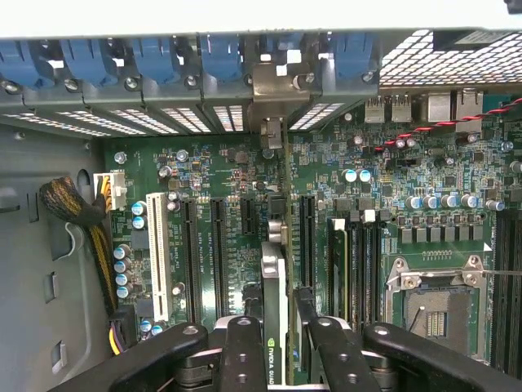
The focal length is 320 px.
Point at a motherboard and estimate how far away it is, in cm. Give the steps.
Location: (387, 226)
Opposite edges: (112, 212), (496, 239)
Apparent size = sqrt((496 - 112)^2 + (239 - 212)^2) = 385 px
Actual size ≈ 27.6 cm
Depth = focal length * actual size / apparent size = 320 * 27.6 / 385 = 22.9 cm
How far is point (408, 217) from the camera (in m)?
0.229
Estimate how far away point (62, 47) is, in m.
0.094
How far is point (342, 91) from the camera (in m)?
0.112
